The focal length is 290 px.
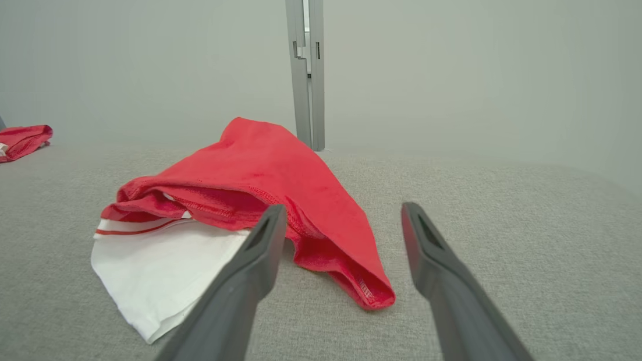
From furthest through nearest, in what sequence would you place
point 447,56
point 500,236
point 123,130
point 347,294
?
point 123,130 → point 447,56 → point 500,236 → point 347,294

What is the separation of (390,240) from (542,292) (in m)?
0.128

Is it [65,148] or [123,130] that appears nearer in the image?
[65,148]

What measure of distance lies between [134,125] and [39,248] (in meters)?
0.667

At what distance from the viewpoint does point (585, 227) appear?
0.936 feet

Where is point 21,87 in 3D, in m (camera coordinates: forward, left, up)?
(0.836, 0.875, 0.274)

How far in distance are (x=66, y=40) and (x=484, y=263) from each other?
3.418 feet

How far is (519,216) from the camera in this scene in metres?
0.300

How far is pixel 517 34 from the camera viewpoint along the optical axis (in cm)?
58.3

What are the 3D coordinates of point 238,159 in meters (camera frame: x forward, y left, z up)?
(0.290, 0.081, 0.020)

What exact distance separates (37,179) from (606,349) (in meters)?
0.638

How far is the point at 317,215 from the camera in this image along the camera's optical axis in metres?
0.240

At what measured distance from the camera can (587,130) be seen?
64.8 centimetres

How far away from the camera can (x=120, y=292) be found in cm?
22.5

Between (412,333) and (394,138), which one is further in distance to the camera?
(394,138)

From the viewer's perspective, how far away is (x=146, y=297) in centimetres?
21.6

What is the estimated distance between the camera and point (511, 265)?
24.2cm
